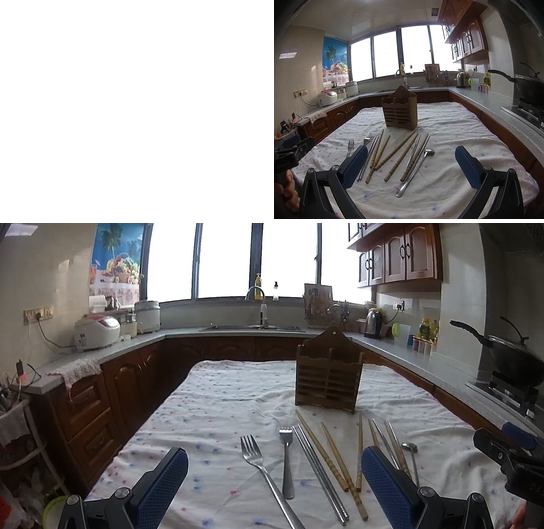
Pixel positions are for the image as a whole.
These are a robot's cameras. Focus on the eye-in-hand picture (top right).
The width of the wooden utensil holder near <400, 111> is 0.161m.
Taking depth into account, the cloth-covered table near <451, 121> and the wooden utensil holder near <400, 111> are 0.246m apart.
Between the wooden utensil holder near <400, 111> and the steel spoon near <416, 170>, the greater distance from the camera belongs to the wooden utensil holder.
